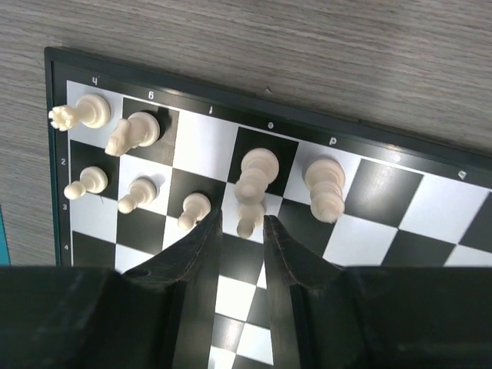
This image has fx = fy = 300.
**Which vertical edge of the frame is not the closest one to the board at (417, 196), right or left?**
left

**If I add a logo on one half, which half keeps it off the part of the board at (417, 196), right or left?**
left

